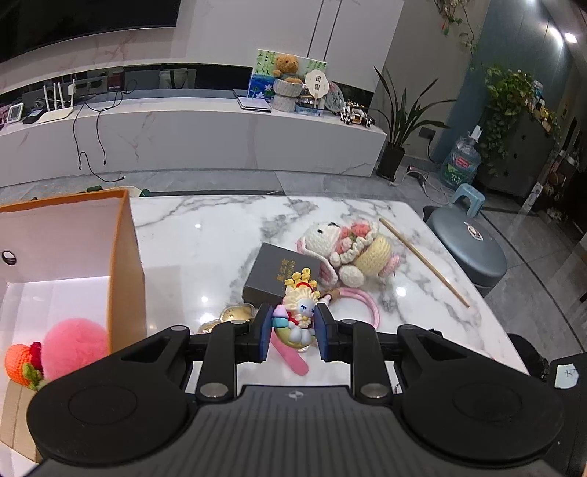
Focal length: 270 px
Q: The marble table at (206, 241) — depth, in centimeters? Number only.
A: 34.9
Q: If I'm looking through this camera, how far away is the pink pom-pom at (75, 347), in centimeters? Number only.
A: 14.6
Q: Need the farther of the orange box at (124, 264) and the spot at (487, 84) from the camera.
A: spot at (487, 84)
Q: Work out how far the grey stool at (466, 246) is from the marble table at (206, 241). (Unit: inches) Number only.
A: 20.7
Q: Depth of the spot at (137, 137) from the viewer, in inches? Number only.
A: 40.3
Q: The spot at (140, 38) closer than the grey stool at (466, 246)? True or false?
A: false
